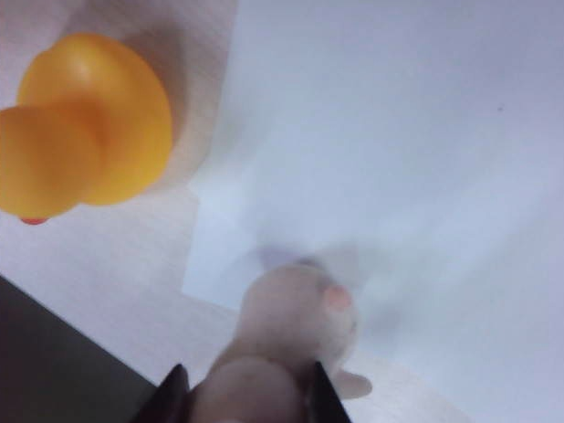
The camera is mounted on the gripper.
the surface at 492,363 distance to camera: 13 centimetres
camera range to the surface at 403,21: 11 centimetres
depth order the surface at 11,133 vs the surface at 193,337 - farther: the surface at 193,337
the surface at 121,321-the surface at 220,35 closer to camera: the surface at 220,35
